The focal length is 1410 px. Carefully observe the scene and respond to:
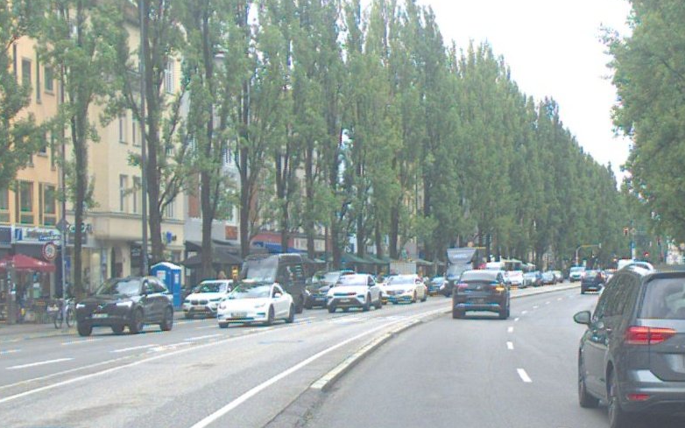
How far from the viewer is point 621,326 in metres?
13.1

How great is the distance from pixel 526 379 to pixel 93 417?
8.01 metres

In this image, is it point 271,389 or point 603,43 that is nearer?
point 271,389

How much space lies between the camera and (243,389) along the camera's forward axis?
17.4m

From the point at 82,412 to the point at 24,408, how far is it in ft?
4.40

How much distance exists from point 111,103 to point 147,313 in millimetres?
27555

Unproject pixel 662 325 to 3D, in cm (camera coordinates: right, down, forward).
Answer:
(297, 98, 1298)

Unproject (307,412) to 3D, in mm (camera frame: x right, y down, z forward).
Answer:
(-373, 2006, 14952)

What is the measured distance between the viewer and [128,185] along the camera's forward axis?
261 feet

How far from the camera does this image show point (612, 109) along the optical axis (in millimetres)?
56625

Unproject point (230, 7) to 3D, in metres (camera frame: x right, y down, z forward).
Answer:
(-6.18, -10.91, 79.46)

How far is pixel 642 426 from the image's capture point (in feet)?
44.0

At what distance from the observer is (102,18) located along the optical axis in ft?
233

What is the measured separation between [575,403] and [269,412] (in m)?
4.24

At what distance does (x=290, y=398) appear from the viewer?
16012 millimetres

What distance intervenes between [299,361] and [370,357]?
8.46 ft

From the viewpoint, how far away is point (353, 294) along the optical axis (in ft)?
207

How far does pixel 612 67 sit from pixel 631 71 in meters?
8.32

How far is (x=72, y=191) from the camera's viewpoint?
6138cm
